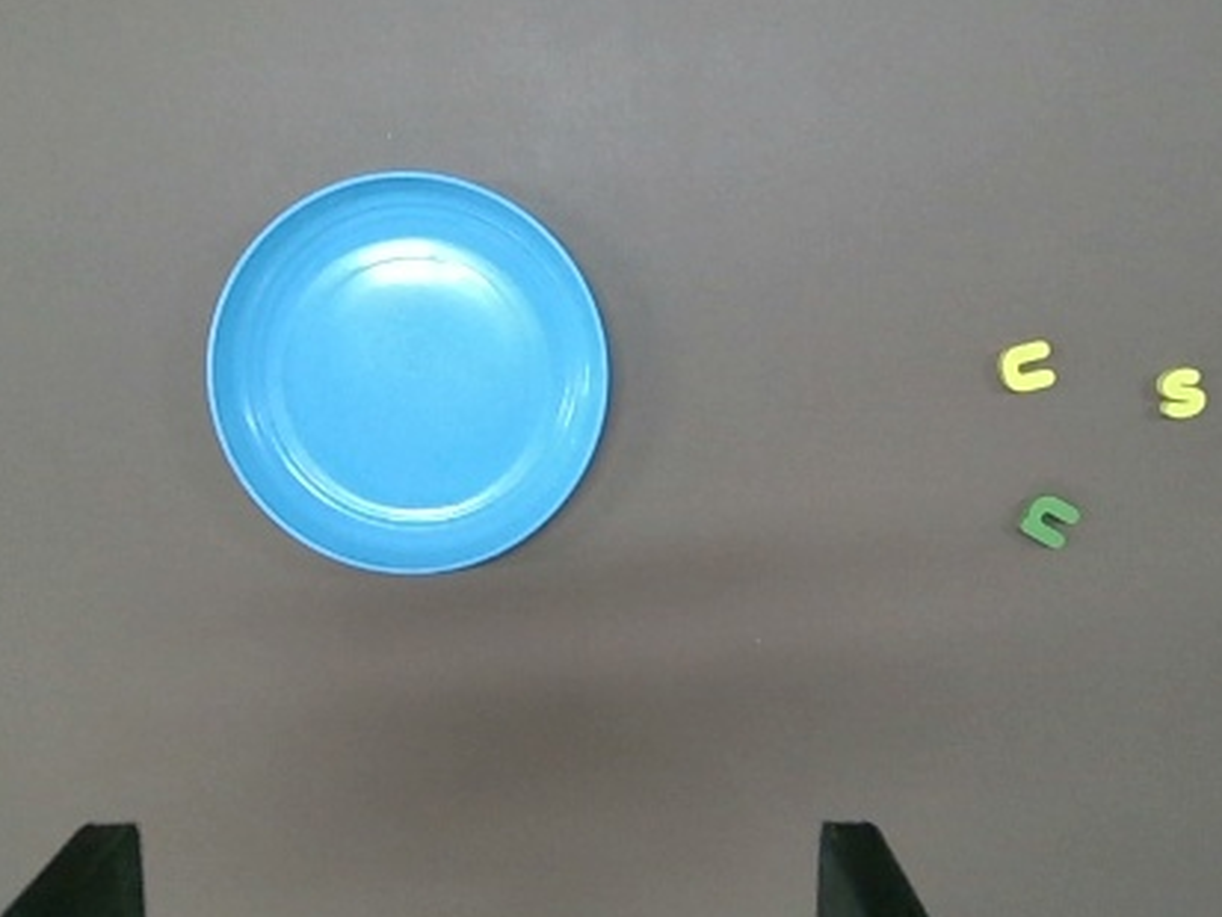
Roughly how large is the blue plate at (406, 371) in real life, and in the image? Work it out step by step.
Real size ~ 19.9 cm
Edge pixels: (208, 374), (611, 374)
Size in the image = 611 - 208 = 403 px
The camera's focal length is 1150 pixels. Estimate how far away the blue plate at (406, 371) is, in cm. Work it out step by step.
Distance = focal length * real size / size in the image = 1150 * 19.9 / 403 = 56.8 cm
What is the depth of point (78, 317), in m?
0.59
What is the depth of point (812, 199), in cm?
56.9
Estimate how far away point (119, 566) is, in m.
0.60
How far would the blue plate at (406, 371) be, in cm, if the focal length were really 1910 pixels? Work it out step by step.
Distance = focal length * real size / size in the image = 1910 * 19.9 / 403 = 94.3 cm
